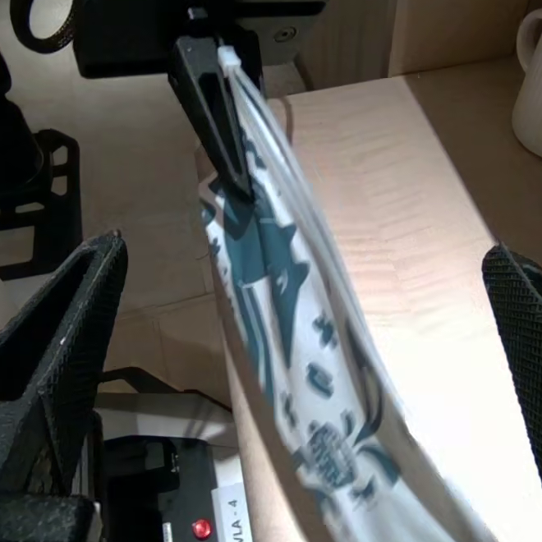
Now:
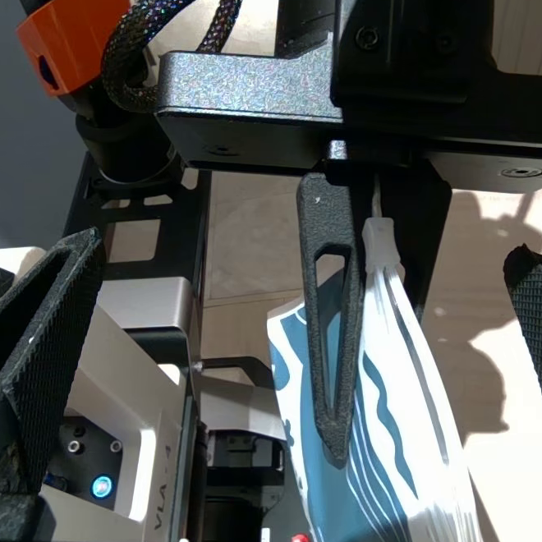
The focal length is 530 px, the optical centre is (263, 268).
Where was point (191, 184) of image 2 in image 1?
[61, 190]
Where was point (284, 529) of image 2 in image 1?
[185, 518]
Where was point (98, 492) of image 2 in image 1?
hidden
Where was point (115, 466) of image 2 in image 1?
hidden
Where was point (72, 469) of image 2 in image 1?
out of view
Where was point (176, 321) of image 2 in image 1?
hidden
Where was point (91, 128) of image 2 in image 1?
out of view
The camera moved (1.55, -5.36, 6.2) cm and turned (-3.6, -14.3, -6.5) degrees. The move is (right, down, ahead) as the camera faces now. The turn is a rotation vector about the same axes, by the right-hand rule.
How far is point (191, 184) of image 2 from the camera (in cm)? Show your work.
In image 1: (61, 190)
Lens distortion: small
With the camera's turn undone = (61, 190) rotated by (3.6, 14.3, 6.5) degrees = (212, 147)
Shift in y = 147 - 184 = -37 px
Pixels from centre = 147 - 268 = -121 px
Depth = (focal length * move down - pixels from centre * move ahead) / shift = (530 * (-5.36) - (-121) * 6.2) / (-37) = (-2840.8 - (-750.2)) / (-37) = -2090.6 / (-37) = 56.5 cm
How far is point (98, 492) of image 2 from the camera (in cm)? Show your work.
In image 1: hidden, so can't triangulate
Depth by eye ~ 42.2 cm
